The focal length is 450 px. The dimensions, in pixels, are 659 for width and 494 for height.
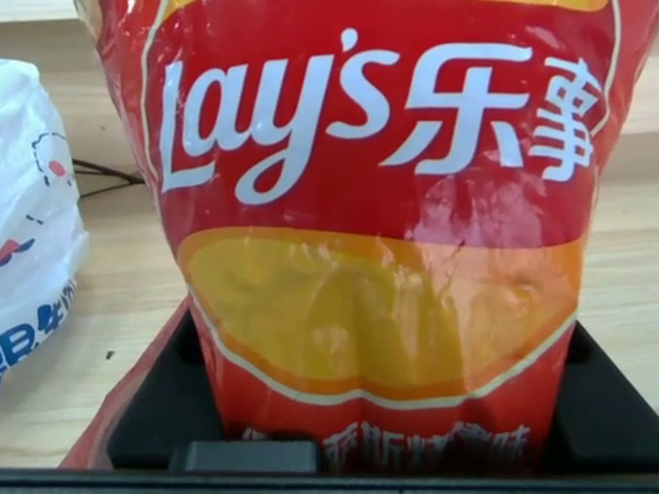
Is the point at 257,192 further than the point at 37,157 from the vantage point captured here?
No

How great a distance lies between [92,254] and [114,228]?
0.04 metres

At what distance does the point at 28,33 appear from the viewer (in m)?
0.41

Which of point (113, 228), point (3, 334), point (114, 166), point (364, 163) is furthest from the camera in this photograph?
point (114, 166)

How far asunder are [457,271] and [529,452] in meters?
0.03

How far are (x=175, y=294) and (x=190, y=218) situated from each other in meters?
0.24

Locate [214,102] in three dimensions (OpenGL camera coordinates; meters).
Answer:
(-0.016, 0.020, -0.062)

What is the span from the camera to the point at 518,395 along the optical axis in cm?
6.6

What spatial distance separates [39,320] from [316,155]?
22.8 cm

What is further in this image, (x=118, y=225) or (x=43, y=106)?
(x=118, y=225)

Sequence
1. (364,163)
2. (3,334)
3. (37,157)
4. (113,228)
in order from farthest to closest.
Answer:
(113,228) > (37,157) > (3,334) > (364,163)

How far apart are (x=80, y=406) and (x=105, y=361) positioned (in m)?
0.03

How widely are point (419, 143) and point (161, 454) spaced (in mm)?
59

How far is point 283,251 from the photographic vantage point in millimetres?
62

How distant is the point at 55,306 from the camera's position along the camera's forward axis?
0.24 m

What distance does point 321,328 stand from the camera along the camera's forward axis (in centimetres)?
6.2

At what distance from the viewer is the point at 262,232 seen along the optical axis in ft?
0.20

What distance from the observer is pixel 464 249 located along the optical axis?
60 millimetres

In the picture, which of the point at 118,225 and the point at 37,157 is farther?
the point at 118,225

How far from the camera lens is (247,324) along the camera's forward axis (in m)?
0.07

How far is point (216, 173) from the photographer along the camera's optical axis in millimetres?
63

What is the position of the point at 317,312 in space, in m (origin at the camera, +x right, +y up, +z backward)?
(-0.002, -0.009, -0.062)

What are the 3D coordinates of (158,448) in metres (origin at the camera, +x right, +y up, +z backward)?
(-0.026, -0.030, -0.068)
